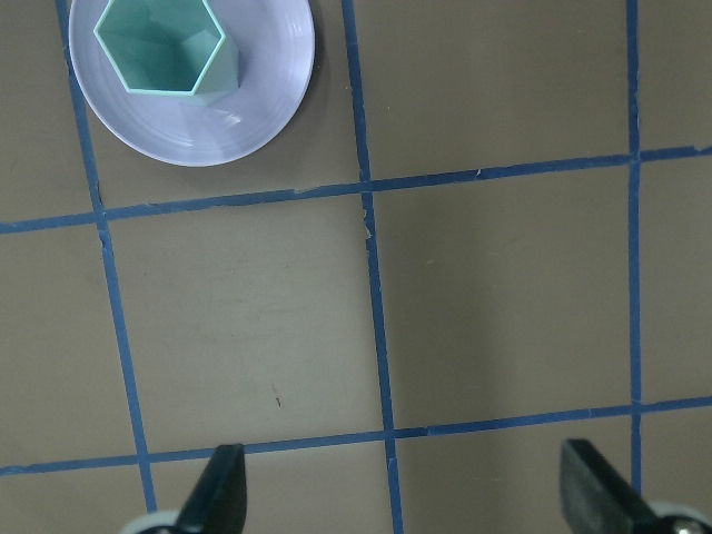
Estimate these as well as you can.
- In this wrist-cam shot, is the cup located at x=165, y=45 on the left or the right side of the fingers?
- left
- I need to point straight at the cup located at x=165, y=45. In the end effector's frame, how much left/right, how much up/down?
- 6.9 inches to the left, 8.3 inches up
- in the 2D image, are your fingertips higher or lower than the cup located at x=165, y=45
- lower
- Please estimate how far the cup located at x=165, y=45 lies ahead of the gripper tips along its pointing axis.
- approximately 11.4 inches
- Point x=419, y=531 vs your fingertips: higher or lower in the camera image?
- lower
